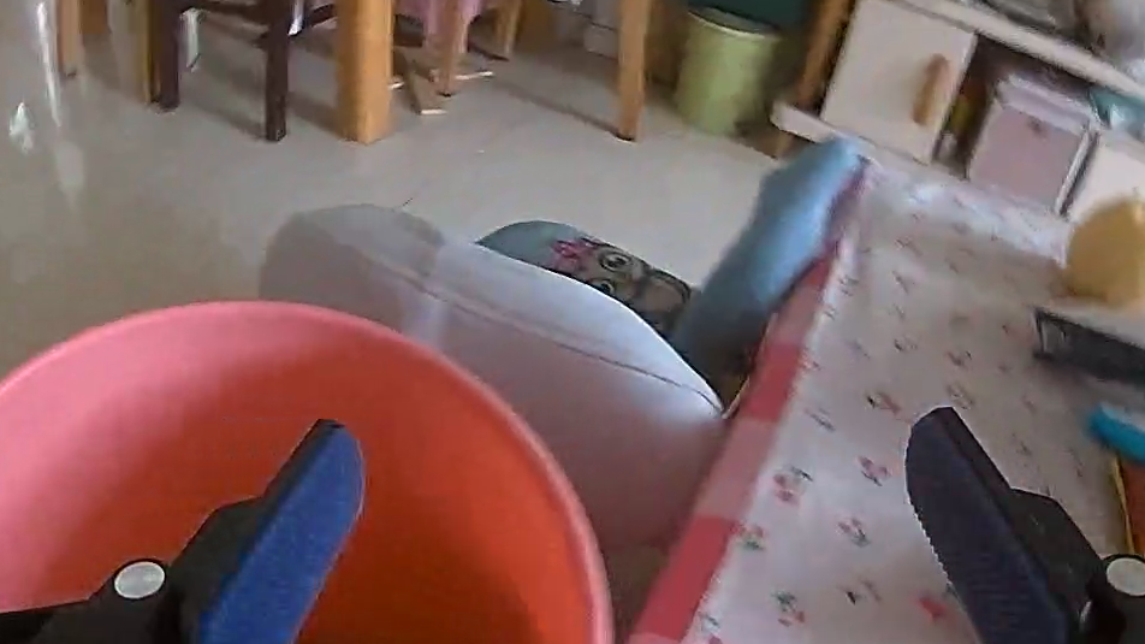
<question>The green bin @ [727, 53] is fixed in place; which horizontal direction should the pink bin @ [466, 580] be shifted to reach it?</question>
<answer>Right.</answer>
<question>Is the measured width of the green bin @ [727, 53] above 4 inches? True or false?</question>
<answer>True.</answer>
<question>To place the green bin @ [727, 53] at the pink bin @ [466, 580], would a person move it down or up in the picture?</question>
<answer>Down.</answer>
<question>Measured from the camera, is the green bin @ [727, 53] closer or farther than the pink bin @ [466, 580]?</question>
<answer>Farther.</answer>
